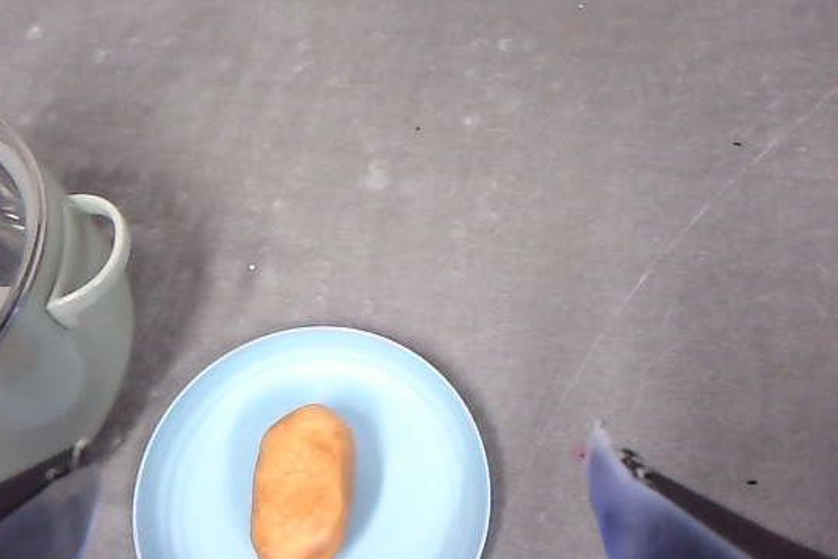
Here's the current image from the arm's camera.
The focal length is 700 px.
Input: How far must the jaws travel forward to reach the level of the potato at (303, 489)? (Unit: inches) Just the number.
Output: 7.4
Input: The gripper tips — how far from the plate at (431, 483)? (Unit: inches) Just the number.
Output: 11.3
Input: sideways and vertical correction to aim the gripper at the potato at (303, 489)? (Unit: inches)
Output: left by 0.9 and down by 5.3
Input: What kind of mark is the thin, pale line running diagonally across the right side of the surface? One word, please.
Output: Scratch
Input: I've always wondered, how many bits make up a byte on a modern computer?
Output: A byte is made up of eight bits.
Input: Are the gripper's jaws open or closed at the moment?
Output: Wide open
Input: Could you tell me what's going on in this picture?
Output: A light blue plate holding an orange-brown, potato-like item sits on a grey surface. To its left is part of a pale green pot with a looped handle and what looks like a clear lid. The two jaws of a gripper show at the lower left and right edges.
